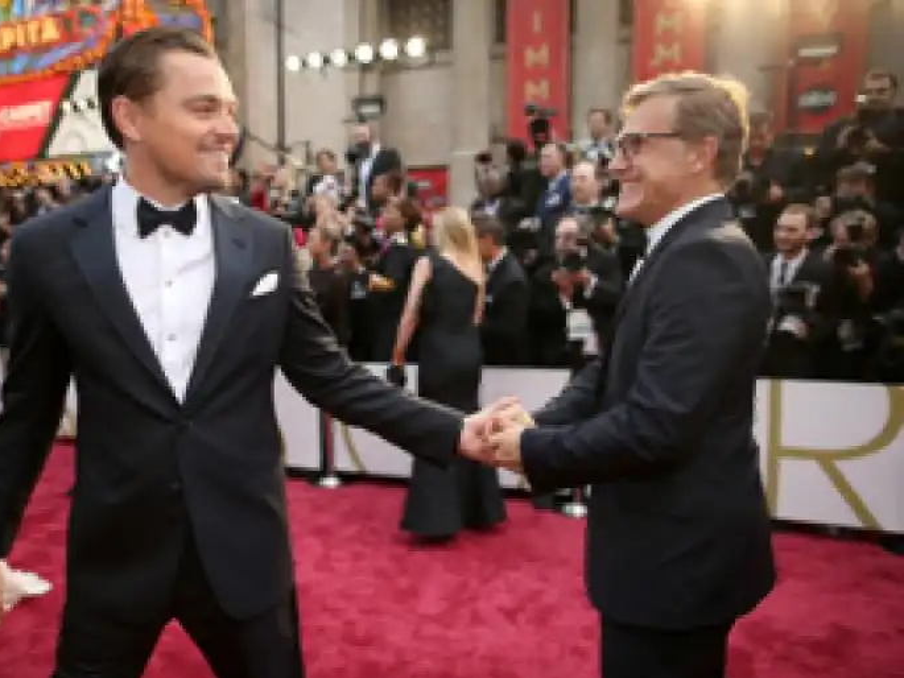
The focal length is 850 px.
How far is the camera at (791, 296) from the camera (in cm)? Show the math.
Edges: (775, 304), (812, 304)
Actual size: about 20.9 cm
Size in pixels = 812 - 775 = 37 px
Depth = focal length * actual size / size in pixels = 850 * 20.9 / 37 = 480.1 cm
